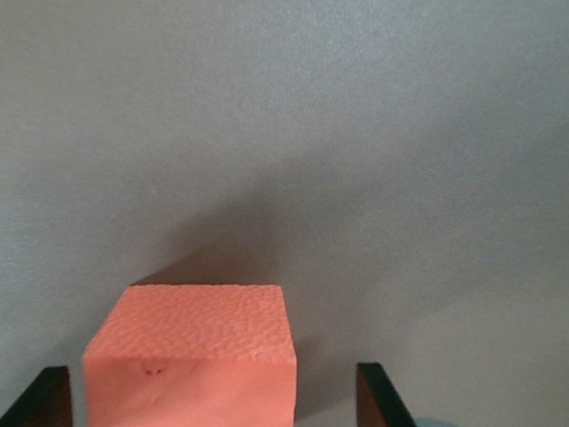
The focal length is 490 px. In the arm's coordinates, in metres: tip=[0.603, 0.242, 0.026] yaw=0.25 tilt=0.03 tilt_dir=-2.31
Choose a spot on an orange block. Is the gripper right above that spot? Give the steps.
Orange block: pixel (189, 388)
Going straight down, the gripper lands at: (213, 373)
Gap right in the image ≈ -0.003 m
Gap up in the image ≈ 0.012 m (measured in the arm's xy plane; from this camera angle, the point appears below the landing spot)
Image right, in the arm's axes = (cos(yaw), sin(yaw)) = (cos(0.25), sin(0.25)) = (0.969, 0.247)
Image up, in the arm's axes = (-sin(yaw), cos(yaw)) = (-0.247, 0.969)
Move = gap right × image right + gap up × image up = -0.003 × (0.969, 0.247) + 0.012 × (-0.247, 0.969) = (-0.006, 0.011) m
Target = tip + move = (0.603, 0.242) + (-0.006, 0.011) = (0.597, 0.253) m
Distance to move = √((-0.006)² + 0.011²) = 0.013 m
Lined up (within 0.02 m)? 0.013 < 0.02, so yes
